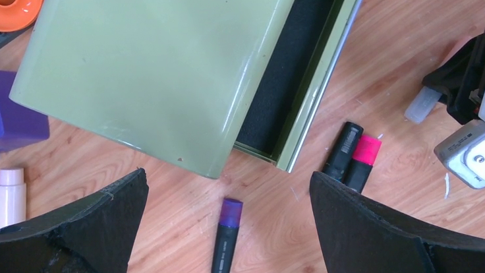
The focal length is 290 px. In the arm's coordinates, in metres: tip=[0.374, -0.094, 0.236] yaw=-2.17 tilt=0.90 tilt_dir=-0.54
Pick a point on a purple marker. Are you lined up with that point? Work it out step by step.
Purple marker: at (232, 206)
Spot straight below the gripper: (240, 158)
Error right in the picture ≈ -0.009 m
Error up in the picture ≈ -0.061 m
Picture right, in the arm's axes = (cos(yaw), sin(yaw)) = (cos(-2.17), sin(-2.17)) = (-0.564, -0.826)
Picture up, in the arm's axes = (-sin(yaw), cos(yaw)) = (0.826, -0.564)
Move = error right × picture right + error up × picture up = -0.009 × (-0.564, -0.826) + (-0.061) × (0.826, -0.564) = (-0.045, 0.042) m
New position = tip + move = (0.374, -0.094) + (-0.045, 0.042) = (0.329, -0.052) m
Distance to move = √((-0.045)² + 0.042²) = 0.062 m
Lined up (within 0.02 m)? 0.062 ≥ 0.02, so no
